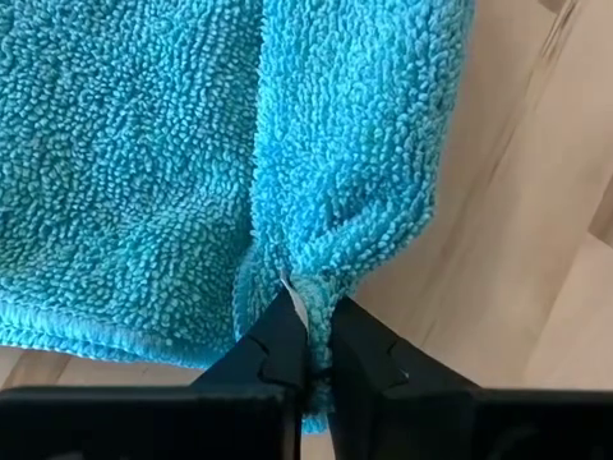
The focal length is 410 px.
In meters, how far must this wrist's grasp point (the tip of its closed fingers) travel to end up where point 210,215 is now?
0.038

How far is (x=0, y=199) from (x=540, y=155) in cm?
16.2

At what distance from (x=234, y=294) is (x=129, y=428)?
8.0cm

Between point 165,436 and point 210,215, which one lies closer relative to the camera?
point 165,436

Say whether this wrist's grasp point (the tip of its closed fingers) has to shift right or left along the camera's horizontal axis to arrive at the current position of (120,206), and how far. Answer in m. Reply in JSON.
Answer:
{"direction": "left", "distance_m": 0.054}

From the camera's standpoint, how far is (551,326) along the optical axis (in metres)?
0.142

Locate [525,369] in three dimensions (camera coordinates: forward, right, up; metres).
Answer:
(0.140, 0.072, -0.046)

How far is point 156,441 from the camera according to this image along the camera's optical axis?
3.4 centimetres

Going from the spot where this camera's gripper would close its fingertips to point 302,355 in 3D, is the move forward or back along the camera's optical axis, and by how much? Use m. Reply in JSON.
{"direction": "back", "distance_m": 0.040}

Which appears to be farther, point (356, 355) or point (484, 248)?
point (484, 248)

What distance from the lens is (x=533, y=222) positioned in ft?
0.461

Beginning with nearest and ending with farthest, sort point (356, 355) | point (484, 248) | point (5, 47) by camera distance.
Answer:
point (356, 355), point (5, 47), point (484, 248)

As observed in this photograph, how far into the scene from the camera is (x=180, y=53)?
0.112 metres

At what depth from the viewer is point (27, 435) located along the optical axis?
0.109 feet

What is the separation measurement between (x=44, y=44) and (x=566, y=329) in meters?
0.181

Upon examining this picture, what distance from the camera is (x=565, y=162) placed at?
0.469 ft

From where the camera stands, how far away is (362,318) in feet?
0.276

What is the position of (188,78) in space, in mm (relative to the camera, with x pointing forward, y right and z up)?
(112, -33, 42)

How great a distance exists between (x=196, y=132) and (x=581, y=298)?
0.136m

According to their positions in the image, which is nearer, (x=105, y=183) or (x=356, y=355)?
(x=356, y=355)

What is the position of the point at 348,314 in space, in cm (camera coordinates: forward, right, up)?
(8.6, 0.8, -1.8)

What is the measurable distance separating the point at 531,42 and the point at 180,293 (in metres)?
0.135

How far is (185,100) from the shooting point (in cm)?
11.3

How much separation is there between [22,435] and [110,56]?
4.12 inches

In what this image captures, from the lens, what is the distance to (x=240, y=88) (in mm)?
116

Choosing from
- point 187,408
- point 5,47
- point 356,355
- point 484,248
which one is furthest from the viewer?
point 484,248

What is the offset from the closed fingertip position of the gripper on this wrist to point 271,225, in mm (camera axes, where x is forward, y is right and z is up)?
(2, -12, 21)
